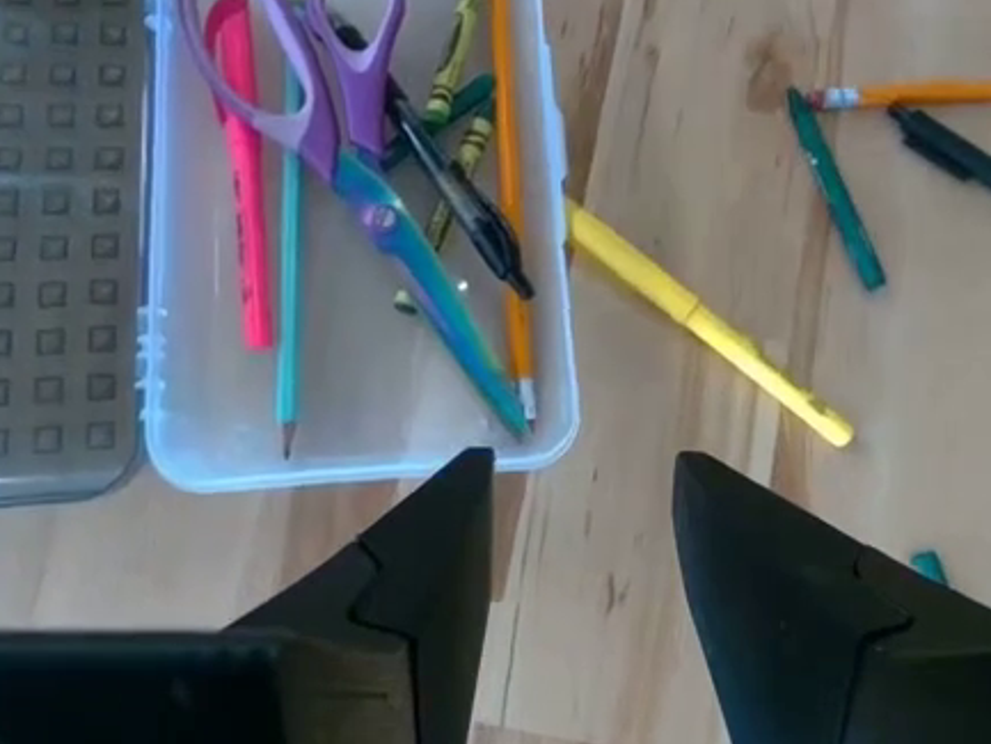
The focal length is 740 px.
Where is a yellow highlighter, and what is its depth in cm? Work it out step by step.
Location: (603, 243)
Edges: (571, 219), (852, 438)
Size in pixels = sqrt((852 - 571)^2 + (438 - 219)^2) = 356 px
Physical size ≈ 13.0 cm
Depth = focal length * physical size / size in pixels = 740 * 13.0 / 356 = 27.0 cm
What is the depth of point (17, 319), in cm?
25.5
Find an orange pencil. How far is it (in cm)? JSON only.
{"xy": [932, 92], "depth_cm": 30.2}
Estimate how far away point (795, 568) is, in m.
0.07
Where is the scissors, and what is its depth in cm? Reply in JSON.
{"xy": [344, 156], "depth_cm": 25.8}
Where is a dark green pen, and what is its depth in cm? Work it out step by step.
Location: (806, 127)
Edges: (789, 91), (877, 287)
Size in pixels = sqrt((877 - 789)^2 + (287 - 91)^2) = 215 px
Physical size ≈ 8.7 cm
Depth = focal length * physical size / size in pixels = 740 * 8.7 / 215 = 29.9 cm
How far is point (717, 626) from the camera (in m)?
0.09
